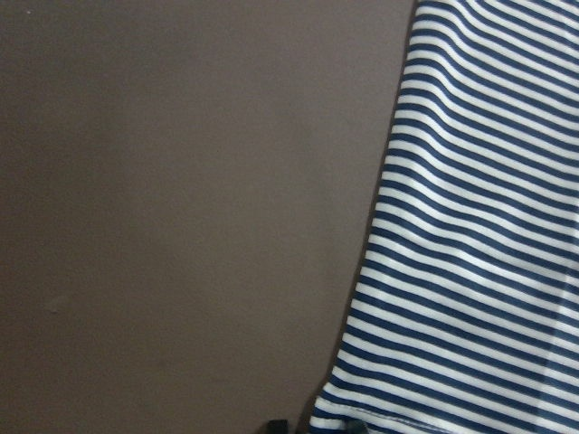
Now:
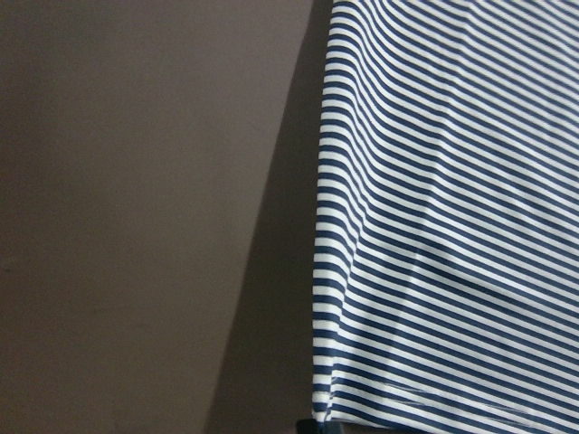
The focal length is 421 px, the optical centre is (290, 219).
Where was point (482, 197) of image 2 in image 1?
out of view
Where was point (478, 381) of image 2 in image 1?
out of view
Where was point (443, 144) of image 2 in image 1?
out of view
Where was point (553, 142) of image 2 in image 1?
out of view
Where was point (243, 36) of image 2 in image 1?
[325, 46]
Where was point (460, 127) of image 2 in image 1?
out of view
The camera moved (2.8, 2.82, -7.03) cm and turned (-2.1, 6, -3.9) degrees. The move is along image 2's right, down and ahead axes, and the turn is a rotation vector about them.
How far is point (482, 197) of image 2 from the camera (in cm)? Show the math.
In image 1: out of view, so can't triangulate
Estimated depth ≈ 27.0 cm
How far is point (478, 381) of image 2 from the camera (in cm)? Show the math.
In image 1: out of view, so can't triangulate
Estimated depth ≈ 24.5 cm
